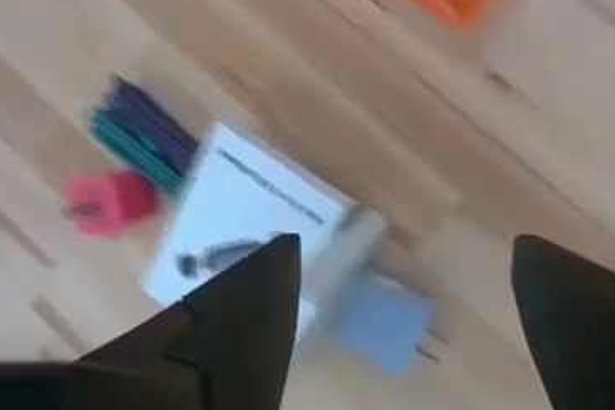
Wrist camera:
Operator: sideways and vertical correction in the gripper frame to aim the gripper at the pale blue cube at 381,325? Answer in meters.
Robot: right: 0.003 meters / down: 0.126 meters
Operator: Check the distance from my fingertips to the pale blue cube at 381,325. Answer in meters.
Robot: 0.189 meters
